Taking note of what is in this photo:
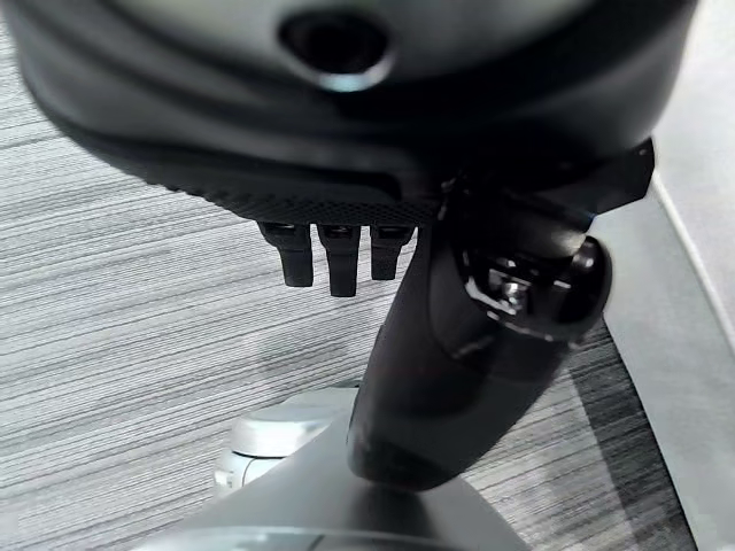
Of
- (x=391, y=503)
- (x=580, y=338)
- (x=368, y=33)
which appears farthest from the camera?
(x=391, y=503)

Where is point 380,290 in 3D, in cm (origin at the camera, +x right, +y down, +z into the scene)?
(-0.5, 0.2, 57.8)

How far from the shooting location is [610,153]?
0.209ft

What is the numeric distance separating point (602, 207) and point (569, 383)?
0.581 metres

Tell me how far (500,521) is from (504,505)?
0.512 meters

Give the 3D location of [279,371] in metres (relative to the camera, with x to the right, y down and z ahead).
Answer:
(-0.166, 0.130, 0.554)

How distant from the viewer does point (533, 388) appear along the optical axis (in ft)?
0.245

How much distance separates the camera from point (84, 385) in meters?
0.544

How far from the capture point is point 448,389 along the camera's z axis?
0.268ft

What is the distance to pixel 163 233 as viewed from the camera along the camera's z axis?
0.588m

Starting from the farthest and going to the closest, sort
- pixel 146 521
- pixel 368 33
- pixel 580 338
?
pixel 146 521
pixel 580 338
pixel 368 33

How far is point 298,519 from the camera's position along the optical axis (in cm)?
9.1

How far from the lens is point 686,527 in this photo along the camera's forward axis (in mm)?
533

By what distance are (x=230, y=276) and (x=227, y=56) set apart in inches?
22.90

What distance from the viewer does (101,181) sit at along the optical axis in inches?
23.63

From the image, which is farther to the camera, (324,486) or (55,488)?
(55,488)

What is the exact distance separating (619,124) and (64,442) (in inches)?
29.66

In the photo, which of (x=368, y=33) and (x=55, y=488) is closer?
(x=368, y=33)

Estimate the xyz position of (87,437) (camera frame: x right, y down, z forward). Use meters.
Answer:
(-0.453, 0.227, 0.531)

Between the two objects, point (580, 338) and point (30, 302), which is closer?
point (580, 338)

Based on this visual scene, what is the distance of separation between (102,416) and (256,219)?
639 mm

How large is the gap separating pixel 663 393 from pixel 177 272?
0.767 m

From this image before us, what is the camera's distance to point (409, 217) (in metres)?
0.083
